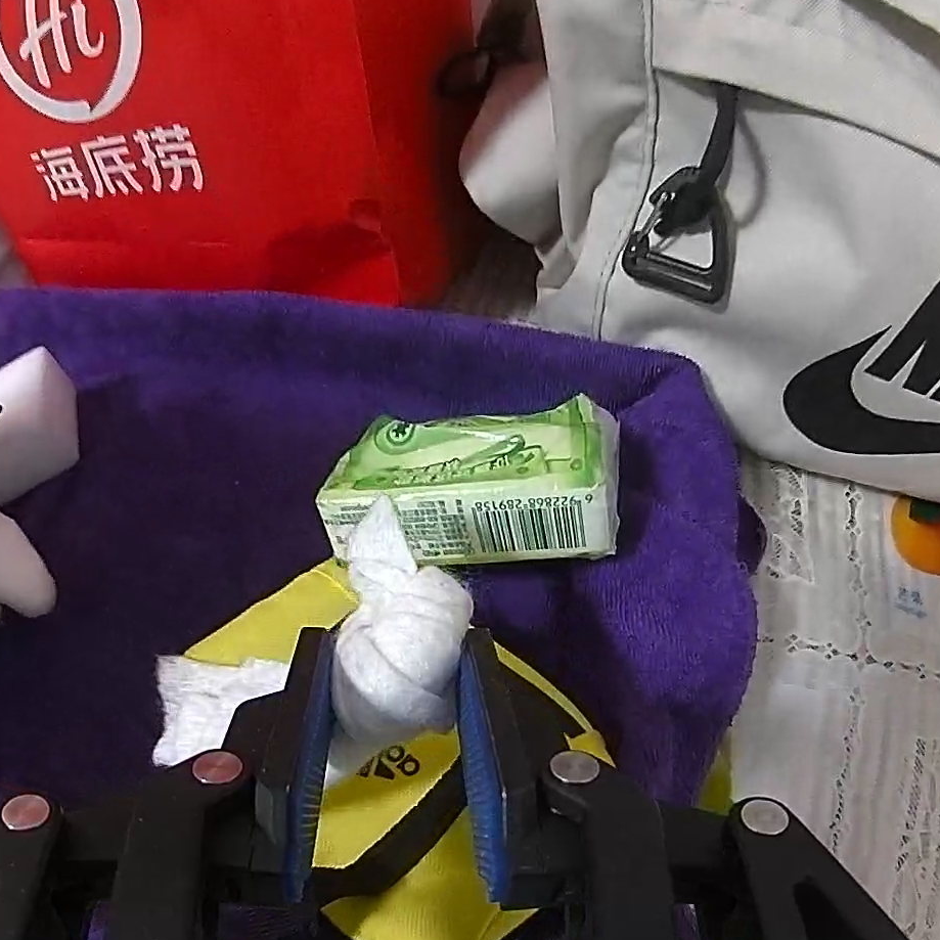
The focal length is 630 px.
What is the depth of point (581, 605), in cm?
15.2
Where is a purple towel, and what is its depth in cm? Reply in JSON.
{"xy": [218, 407], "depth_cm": 24.0}
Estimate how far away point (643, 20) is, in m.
0.131
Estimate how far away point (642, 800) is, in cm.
7.0
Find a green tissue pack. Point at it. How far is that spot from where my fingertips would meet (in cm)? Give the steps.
Where the fingertips would meet: at (398, 661), depth ≈ 12.9 cm
Green tissue pack: at (480, 486), depth ≈ 14.7 cm
Forward = object depth − fingertip depth = 14.7 − 12.9 = 1.8 cm
Right of the fingertips ≈ 1.9 cm
Down from the fingertips ≈ -3.7 cm
Straight-line distance = √(forward² + right² + down²) = √(1.8² + 1.9² + (-3.7)²) = 4.5 cm
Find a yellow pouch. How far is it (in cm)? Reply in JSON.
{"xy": [440, 915], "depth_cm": 10.5}
